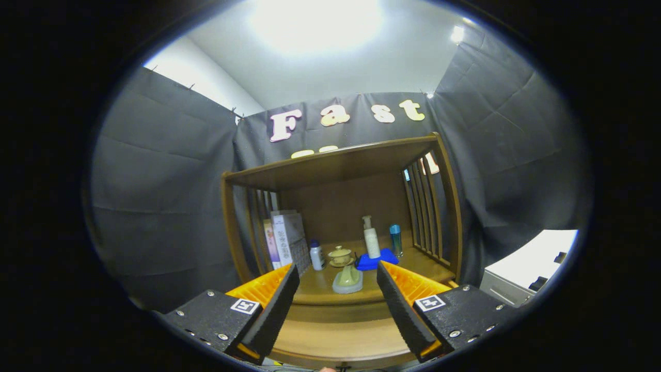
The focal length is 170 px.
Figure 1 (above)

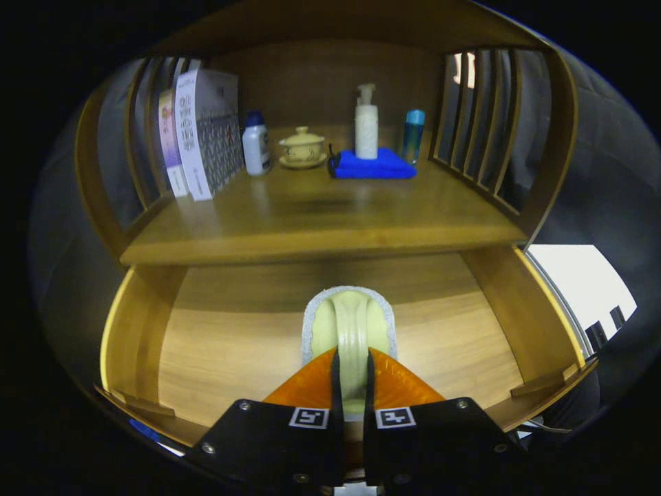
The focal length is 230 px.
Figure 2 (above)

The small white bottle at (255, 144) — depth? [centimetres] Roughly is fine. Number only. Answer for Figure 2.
32
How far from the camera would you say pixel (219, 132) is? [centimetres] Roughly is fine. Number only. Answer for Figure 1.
106
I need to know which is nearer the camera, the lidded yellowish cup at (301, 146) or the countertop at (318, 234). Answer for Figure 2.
countertop
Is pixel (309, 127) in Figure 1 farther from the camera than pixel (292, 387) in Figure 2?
yes
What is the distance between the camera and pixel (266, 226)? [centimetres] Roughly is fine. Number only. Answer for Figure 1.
52
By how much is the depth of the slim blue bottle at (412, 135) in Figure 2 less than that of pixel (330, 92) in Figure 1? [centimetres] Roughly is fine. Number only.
217
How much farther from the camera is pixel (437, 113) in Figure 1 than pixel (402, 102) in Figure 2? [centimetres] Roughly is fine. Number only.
82
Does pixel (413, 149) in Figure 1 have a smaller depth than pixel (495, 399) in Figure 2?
no
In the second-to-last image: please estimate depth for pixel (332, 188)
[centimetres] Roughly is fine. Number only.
69
